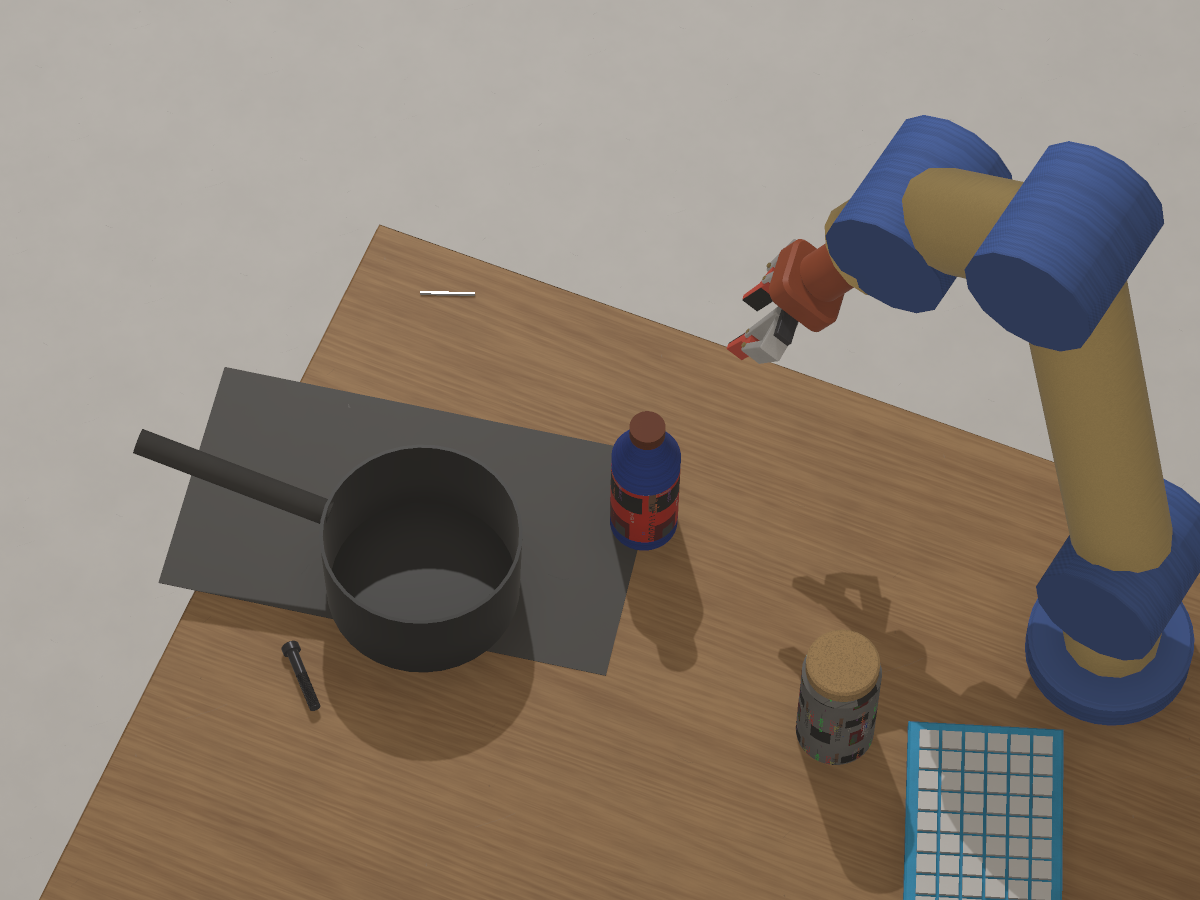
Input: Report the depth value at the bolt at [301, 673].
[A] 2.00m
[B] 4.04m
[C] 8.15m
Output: B
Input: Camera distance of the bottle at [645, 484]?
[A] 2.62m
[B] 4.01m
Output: B
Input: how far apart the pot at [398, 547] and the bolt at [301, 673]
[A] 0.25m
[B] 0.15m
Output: B
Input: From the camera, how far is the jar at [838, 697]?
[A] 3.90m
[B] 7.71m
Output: A
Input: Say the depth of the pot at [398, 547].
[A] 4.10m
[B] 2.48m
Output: A
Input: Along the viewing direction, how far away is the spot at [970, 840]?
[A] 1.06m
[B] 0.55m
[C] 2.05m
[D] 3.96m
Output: D
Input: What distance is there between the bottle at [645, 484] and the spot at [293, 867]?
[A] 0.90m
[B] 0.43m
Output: B
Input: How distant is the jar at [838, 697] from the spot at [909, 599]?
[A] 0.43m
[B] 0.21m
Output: B
